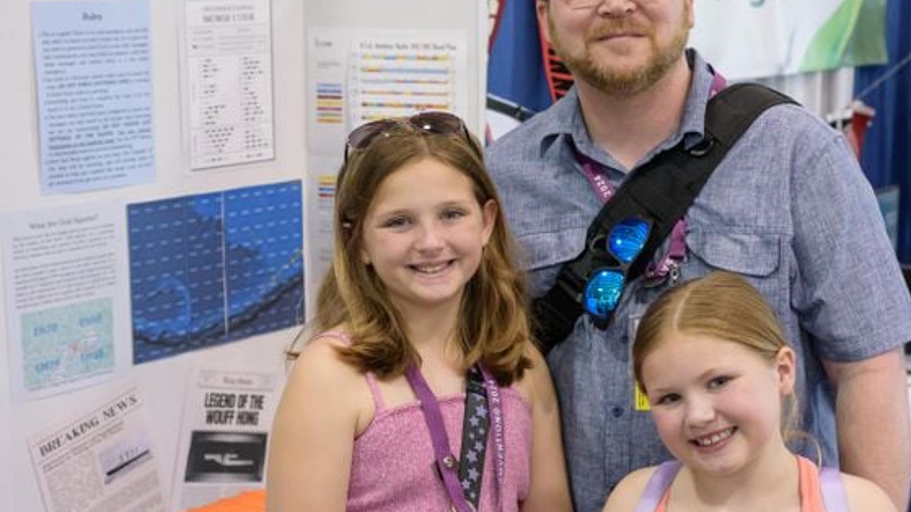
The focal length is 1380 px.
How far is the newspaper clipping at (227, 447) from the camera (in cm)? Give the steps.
Endpoints: (220, 369), (200, 504)
True span ≈ 22.9 cm
Span in the image = √((220 − 200)² + (504 − 369)²) = 136 px
Distance from the camera = focal length × true span / span in the image = 1380 × 22.9 / 136 = 232.4 cm
